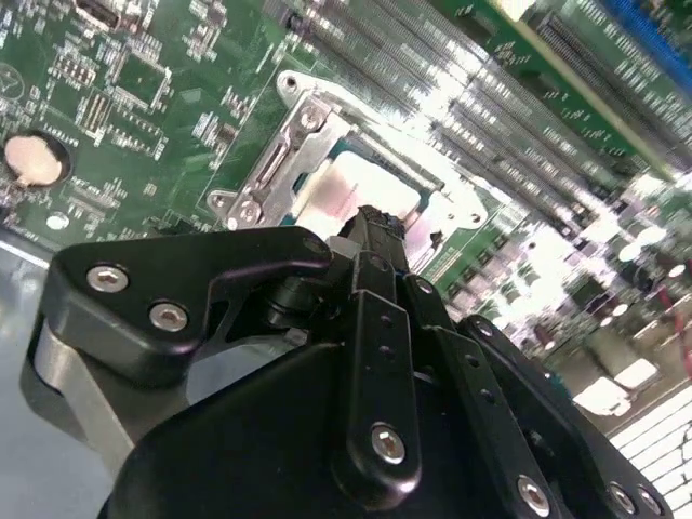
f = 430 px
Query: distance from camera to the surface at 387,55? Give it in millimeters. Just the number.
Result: 151
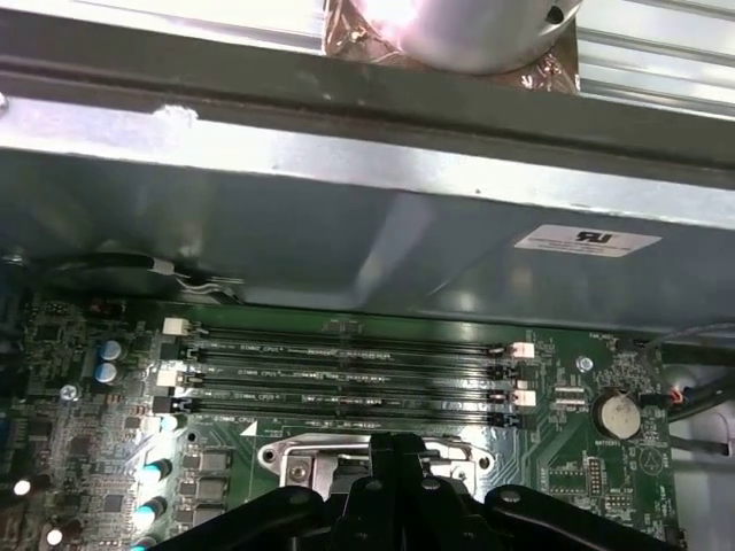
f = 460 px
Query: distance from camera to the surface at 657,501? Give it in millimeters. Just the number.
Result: 211
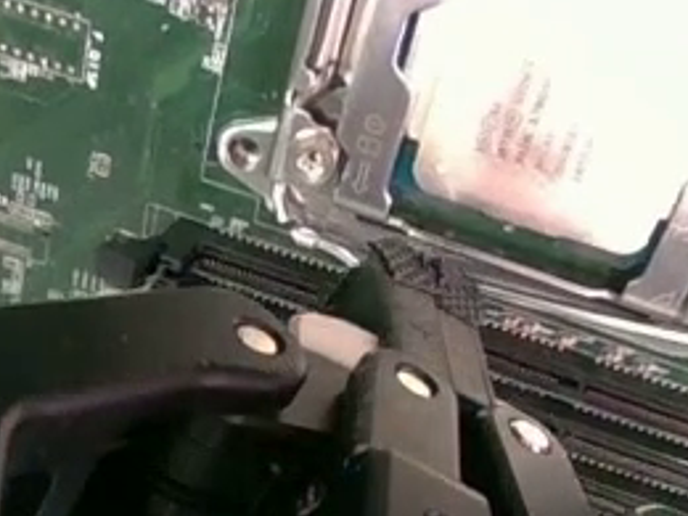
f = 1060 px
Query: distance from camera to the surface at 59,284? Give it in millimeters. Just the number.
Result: 200
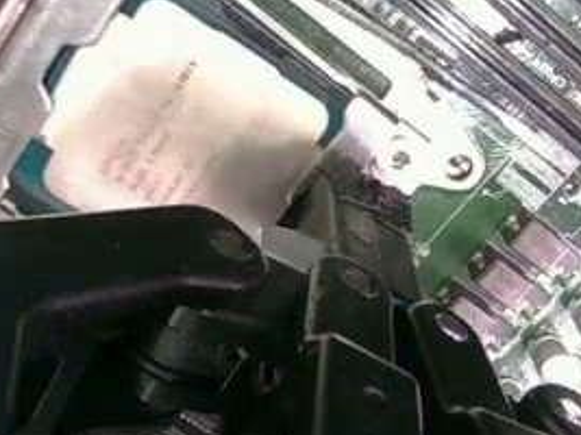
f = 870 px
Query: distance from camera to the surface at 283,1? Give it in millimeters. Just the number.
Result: 153
